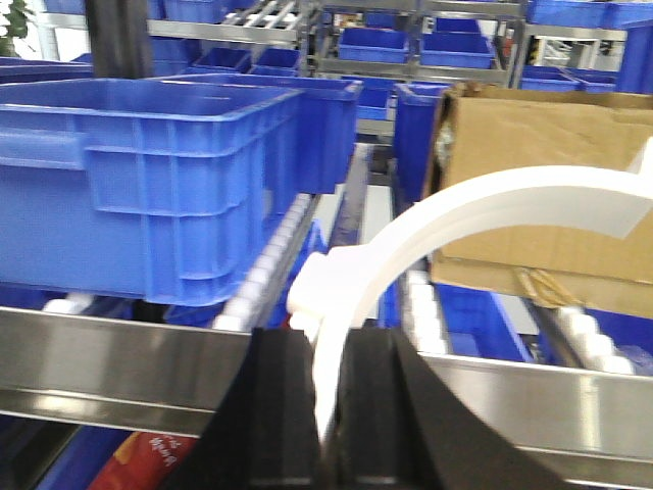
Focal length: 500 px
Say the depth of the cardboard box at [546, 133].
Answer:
approximately 18.5 inches
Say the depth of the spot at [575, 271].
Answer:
approximately 19.4 inches
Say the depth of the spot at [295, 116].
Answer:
approximately 30.2 inches
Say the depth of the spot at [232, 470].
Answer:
approximately 2.8 inches
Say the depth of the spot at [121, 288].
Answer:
approximately 17.7 inches
